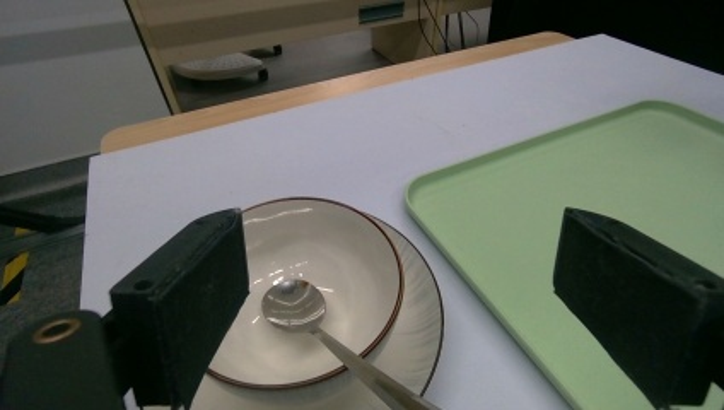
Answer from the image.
* **camera depth of the spot at pixel [297, 224] (millimetres):** 228
* **distance camera to the spoon at [294, 304] (millimetres):** 220
* **the spot at pixel [465, 117] z distance from camera (millimetres):** 439
* **the spot at pixel [688, 99] depth (from camera) (millimetres):** 466
* **distance camera to the spot at pixel [74, 214] (millimetres):** 1199
* **the spot at pixel [499, 299] z distance from camera (millimetres):** 256
* **camera range to the spot at pixel [137, 101] (millimetres):** 1254
* **the spot at pixel [2, 262] camera range (millimetres):** 1064
